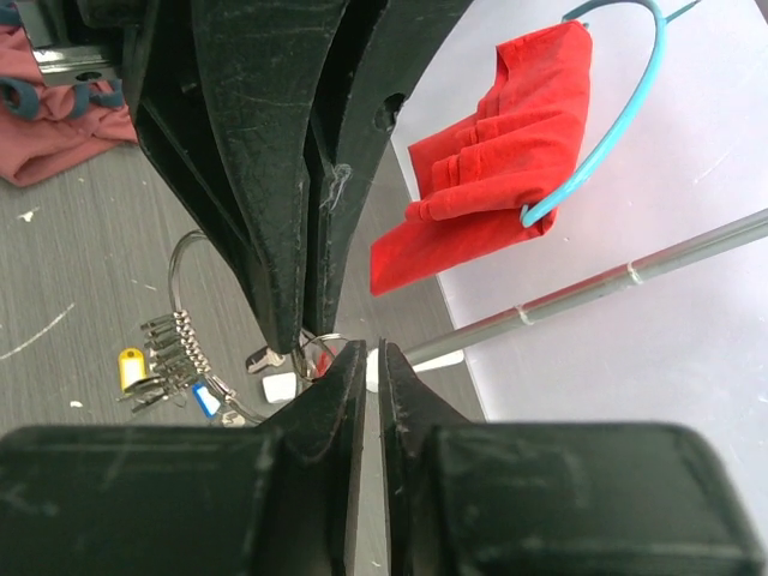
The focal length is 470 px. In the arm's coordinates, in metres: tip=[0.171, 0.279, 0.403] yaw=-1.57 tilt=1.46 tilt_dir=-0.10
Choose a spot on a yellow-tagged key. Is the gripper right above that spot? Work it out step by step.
Yellow-tagged key: pixel (132, 359)
Where the gripper would land: (78, 493)
Gap right in the picture ≈ 0.009 m
Gap up in the picture ≈ 0.123 m
Picture right, in the arm's axes = (cos(yaw), sin(yaw)) = (cos(-1.57), sin(-1.57)) = (0.001, -1.000)
Picture up, in the arm's axes = (-sin(yaw), cos(yaw)) = (1.000, 0.001)
Move = gap right × picture right + gap up × picture up = 0.009 × (0.001, -1.000) + 0.123 × (1.000, 0.001) = (0.123, -0.009) m
New position = tip + move = (0.171, 0.279) + (0.123, -0.009) = (0.294, 0.270) m
Distance to move = √(0.123² + (-0.009)²) = 0.123 m
Lined up (within 0.02 m)? 0.123 ≥ 0.02, so no
